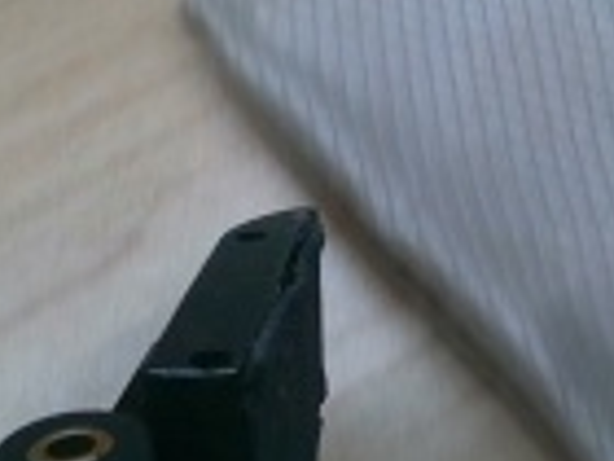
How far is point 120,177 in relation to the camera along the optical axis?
0.446 feet

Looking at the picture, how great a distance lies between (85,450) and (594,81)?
9.7 cm

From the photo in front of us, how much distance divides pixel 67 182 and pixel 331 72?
1.58 inches

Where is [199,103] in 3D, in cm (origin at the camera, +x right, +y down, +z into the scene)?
(-1.5, -1.9, 14.2)

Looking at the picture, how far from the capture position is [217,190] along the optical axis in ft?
0.441

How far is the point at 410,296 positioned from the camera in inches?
4.96

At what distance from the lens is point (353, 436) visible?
0.117m

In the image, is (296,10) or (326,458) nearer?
(326,458)

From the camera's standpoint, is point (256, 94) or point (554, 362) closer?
point (554, 362)

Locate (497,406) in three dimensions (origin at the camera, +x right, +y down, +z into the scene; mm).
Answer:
(24, 22, 118)

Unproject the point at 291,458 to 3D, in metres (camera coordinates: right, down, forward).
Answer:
(-0.001, 0.020, 0.086)

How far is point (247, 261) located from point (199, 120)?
0.181ft

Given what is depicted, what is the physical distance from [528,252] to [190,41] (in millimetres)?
61

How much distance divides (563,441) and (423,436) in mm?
17

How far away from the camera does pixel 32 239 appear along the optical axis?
0.132 m

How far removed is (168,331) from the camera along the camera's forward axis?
0.078 m

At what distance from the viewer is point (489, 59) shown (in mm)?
141

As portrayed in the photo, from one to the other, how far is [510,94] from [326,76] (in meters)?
0.027

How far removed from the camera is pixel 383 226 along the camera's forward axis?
12.8cm

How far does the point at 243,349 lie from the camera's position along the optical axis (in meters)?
0.075
